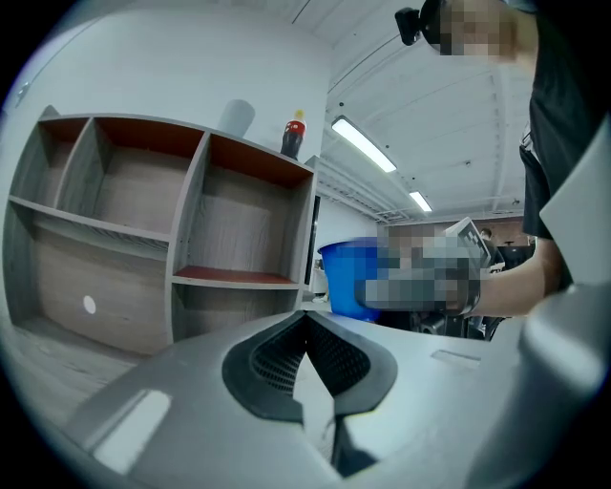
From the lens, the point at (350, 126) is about 1.267 m away.
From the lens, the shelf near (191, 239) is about 0.294 m away.
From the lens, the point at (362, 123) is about 1.583 m away.
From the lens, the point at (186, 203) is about 0.208 m away.
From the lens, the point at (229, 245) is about 0.349 m away.
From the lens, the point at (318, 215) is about 3.754 m away.
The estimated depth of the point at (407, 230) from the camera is 4.446 m.
